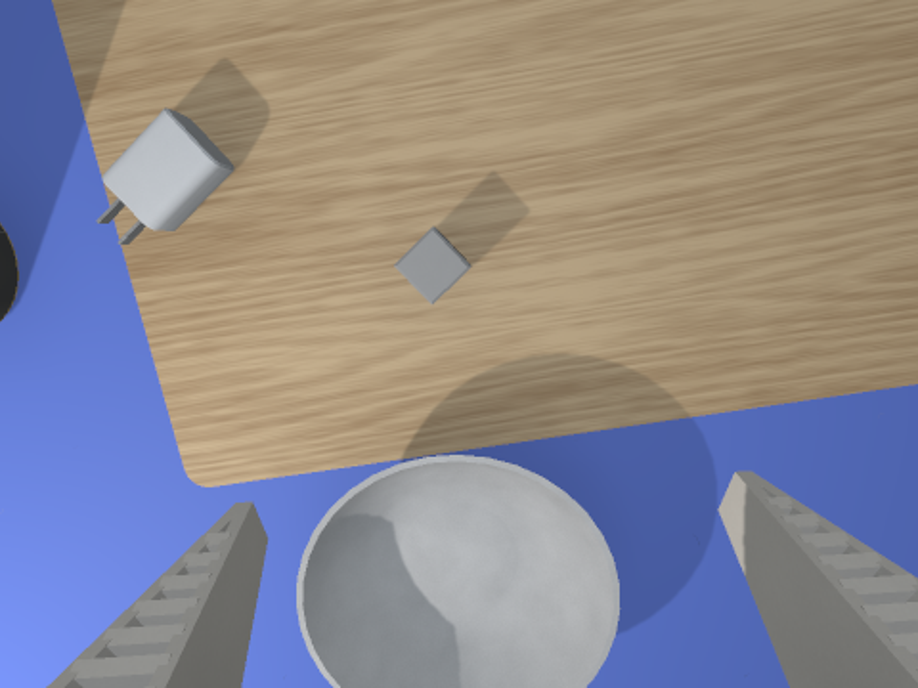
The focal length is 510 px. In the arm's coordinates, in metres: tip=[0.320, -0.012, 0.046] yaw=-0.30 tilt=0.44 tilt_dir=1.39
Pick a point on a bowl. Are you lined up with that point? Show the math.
Bowl: pixel (458, 581)
Spot straight below the gripper: (480, 363)
Offset right in the image: about -0.017 m
Offset up in the image: about -0.119 m
Image right, in the arm's axes = (cos(yaw), sin(yaw)) = (cos(-0.30), sin(-0.30)) = (0.955, -0.296)
Image up, in the arm's axes = (-sin(yaw), cos(yaw)) = (0.296, 0.955)
Move = offset right * image right + offset up * image up = -0.017 * (0.955, -0.296) + (-0.119) * (0.296, 0.955) = (-0.051, -0.109) m
Target = tip + move = (0.320, -0.012) + (-0.051, -0.109) = (0.269, -0.121) m
Length of the move = sqrt((-0.051)^2 + (-0.109)^2) = 0.120 m
Lined up (within 0.02 m)? 0.120 >= 0.02, so no
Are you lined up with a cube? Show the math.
Cube: pixel (433, 264)
Spot straight below the gripper: (480, 363)
Offset right in the image: about -0.020 m
Offset up in the image: about 0.051 m
Image right, in the arm's axes = (cos(yaw), sin(yaw)) = (cos(-0.30), sin(-0.30)) = (0.955, -0.296)
Image up, in the arm's axes = (-sin(yaw), cos(yaw)) = (0.296, 0.955)
Move = offset right * image right + offset up * image up = -0.020 * (0.955, -0.296) + 0.051 * (0.296, 0.955) = (-0.004, 0.055) m
Target = tip + move = (0.320, -0.012) + (-0.004, 0.055) = (0.316, 0.043) m
Length of the move = sqrt((-0.004)^2 + 0.055^2) = 0.055 m
Lined up (within 0.02 m)? 0.055 >= 0.02, so no
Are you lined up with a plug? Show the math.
Plug: pixel (165, 174)
Spot straight below the gripper: (480, 363)
Offset right in the image: about -0.133 m
Offset up in the image: about 0.095 m
Image right, in the arm's axes = (cos(yaw), sin(yaw)) = (cos(-0.30), sin(-0.30)) = (0.955, -0.296)
Image up, in the arm's axes = (-sin(yaw), cos(yaw)) = (0.296, 0.955)
Move = offset right * image right + offset up * image up = -0.133 * (0.955, -0.296) + 0.095 * (0.296, 0.955) = (-0.099, 0.130) m
Target = tip + move = (0.320, -0.012) + (-0.099, 0.130) = (0.221, 0.118) m
Length of the move = sqrt((-0.099)^2 + 0.130^2) = 0.163 m
Lined up (within 0.02 m)? 0.163 >= 0.02, so no
